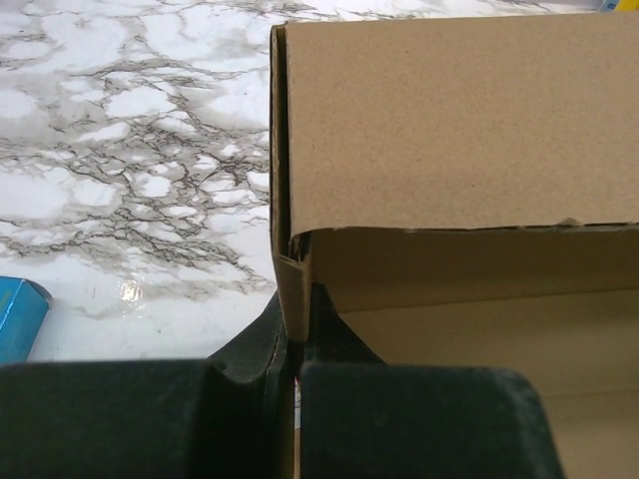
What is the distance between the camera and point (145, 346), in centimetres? It's roughly 24.6 cm from the lens.
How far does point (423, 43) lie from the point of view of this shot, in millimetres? Somewhere near 86 mm.
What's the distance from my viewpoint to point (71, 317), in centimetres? 24.9 cm from the camera.
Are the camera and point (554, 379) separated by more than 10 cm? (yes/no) yes
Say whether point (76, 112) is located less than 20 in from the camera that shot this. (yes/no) yes
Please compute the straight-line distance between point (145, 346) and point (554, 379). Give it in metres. Best guess: 0.255 m.
